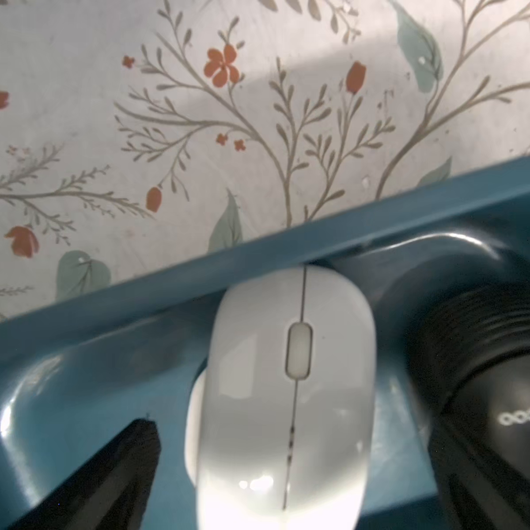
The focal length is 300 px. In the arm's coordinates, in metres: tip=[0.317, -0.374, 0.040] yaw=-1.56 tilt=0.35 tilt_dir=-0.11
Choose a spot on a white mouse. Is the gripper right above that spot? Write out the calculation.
White mouse: pixel (277, 444)
Spot straight below the gripper: (290, 432)
Offset right in the picture ~ -0.004 m
Offset up in the picture ~ 0.002 m
Picture right, in the arm's axes = (cos(yaw), sin(yaw)) = (cos(-1.56), sin(-1.56)) = (0.011, -1.000)
Picture up, in the arm's axes = (-sin(yaw), cos(yaw)) = (1.000, 0.011)
Move = offset right * picture right + offset up * picture up = -0.004 * (0.011, -1.000) + 0.002 * (1.000, 0.011) = (0.002, 0.004) m
Goal = tip + move = (0.317, -0.374) + (0.002, 0.004) = (0.319, -0.370) m
Distance to move = sqrt(0.002**2 + 0.004**2) = 0.004 m
Lined up (within 0.02 m)? 0.004 < 0.02, so yes
